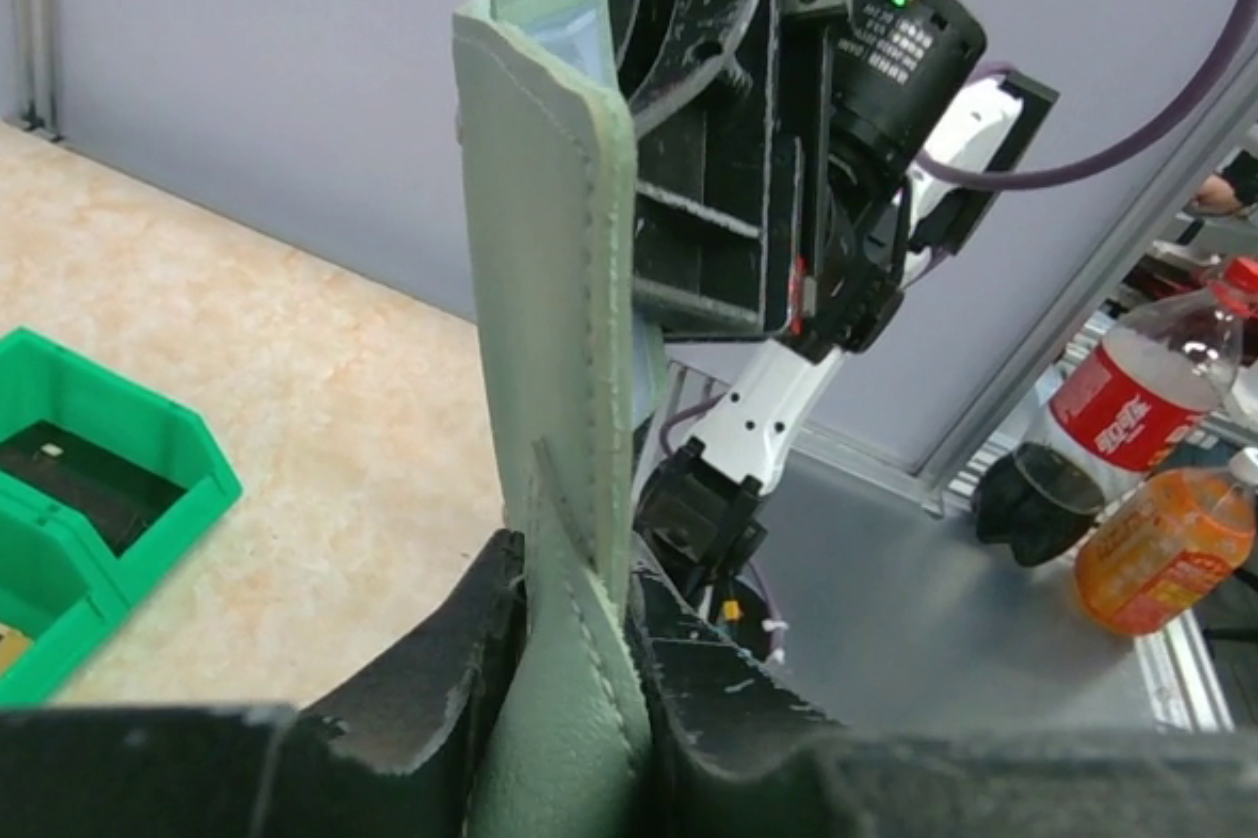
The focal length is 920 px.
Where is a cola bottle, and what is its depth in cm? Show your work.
Location: (1156, 376)
Edges: (1081, 363), (1169, 450)
Span in pixels = sqrt((1169 - 1081)^2 + (450 - 363)^2) = 124 px
True span: about 10.1 cm
Distance from the camera = focal length * true span / span in pixels = 920 * 10.1 / 124 = 74.9 cm
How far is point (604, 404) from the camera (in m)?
0.092
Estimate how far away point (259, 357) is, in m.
0.790
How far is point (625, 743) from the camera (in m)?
0.084
